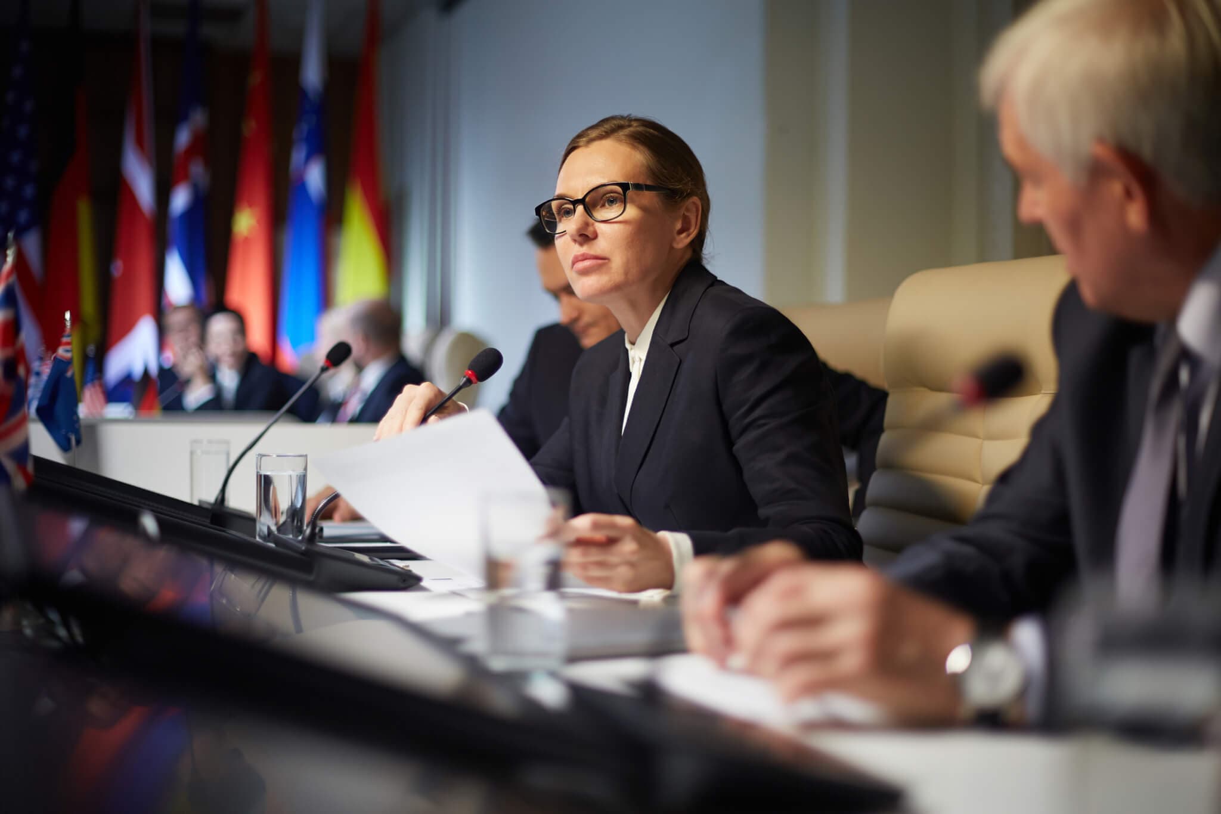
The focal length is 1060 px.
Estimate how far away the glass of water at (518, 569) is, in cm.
72.5
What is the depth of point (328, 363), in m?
1.745
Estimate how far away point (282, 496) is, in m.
1.390
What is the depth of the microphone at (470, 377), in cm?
158.3
